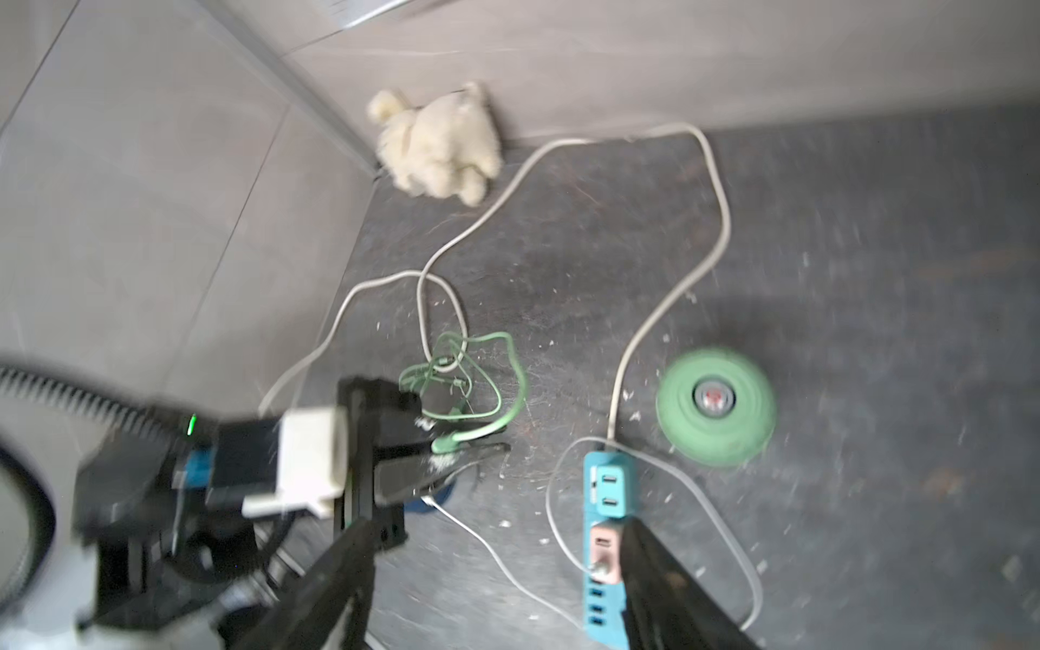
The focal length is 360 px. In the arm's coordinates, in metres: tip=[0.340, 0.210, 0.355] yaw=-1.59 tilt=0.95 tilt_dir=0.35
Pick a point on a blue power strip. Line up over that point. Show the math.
Blue power strip: pixel (608, 466)
Where the gripper would land: (649, 501)
Gap right in the image ≈ -0.025 m
Gap up in the image ≈ 0.030 m
Image right, in the arm's axes = (cos(yaw), sin(yaw)) = (cos(-1.59), sin(-1.59)) = (-0.019, -1.000)
Image up, in the arm's axes = (-sin(yaw), cos(yaw)) = (1.000, -0.019)
Move = gap right · image right + gap up · image up = -0.025 · (-0.019, -1.000) + 0.030 · (1.000, -0.019) = (0.030, 0.024) m
Goal = tip + move = (0.340, 0.210) + (0.030, 0.024) = (0.370, 0.234) m
Length of the move = √(0.030² + 0.024²) = 0.038 m
Already lined up (within 0.02 m)? 0.038 ≥ 0.02, so no
